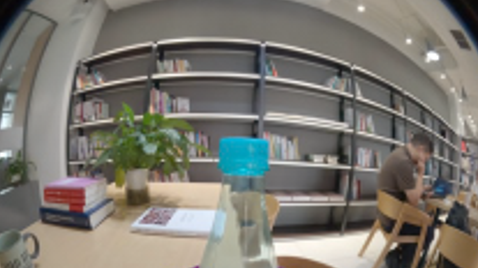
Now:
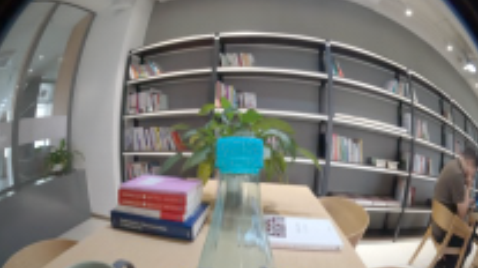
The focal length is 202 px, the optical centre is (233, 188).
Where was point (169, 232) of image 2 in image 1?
[75, 222]
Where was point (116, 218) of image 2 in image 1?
[43, 213]
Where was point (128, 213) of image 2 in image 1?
[49, 208]
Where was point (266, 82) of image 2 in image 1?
[200, 86]
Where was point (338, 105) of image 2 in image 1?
[272, 104]
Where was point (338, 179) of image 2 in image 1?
[273, 176]
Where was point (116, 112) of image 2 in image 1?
[63, 122]
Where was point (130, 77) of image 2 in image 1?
[77, 87]
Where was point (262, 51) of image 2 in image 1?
[198, 57]
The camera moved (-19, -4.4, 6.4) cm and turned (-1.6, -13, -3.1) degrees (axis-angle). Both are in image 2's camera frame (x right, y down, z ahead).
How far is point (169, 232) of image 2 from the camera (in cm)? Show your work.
Match in image 1: (75, 222)
Lens distortion: too large to triangulate
Depth ≈ 46.4 cm
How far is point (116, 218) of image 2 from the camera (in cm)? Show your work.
Match in image 1: (43, 213)
Lens distortion: too large to triangulate
Depth ≈ 48.2 cm
